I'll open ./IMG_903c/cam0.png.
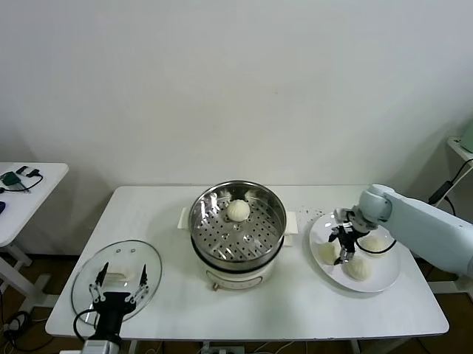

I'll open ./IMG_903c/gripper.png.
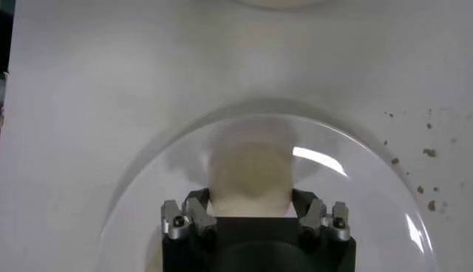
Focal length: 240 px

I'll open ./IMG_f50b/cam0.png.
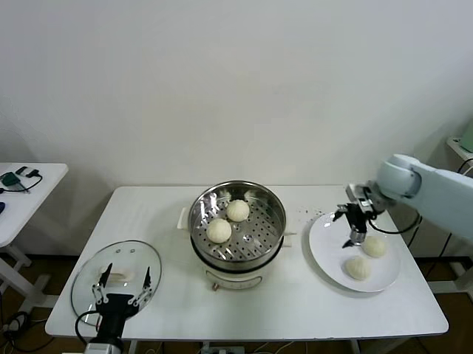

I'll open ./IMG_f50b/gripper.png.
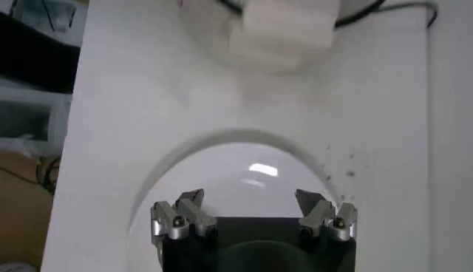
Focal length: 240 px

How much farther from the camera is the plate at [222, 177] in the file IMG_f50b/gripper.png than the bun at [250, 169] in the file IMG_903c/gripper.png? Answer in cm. 12.4 cm
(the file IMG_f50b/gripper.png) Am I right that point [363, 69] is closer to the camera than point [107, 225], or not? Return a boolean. False
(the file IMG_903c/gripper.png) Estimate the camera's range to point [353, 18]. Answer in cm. Roughly 26.9 cm
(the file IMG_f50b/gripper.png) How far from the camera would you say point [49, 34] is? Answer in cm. Roughly 88.6 cm
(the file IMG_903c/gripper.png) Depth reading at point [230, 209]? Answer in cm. Roughly 23.7 cm
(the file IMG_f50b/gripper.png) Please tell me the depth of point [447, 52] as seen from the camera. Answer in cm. Roughly 42.0 cm
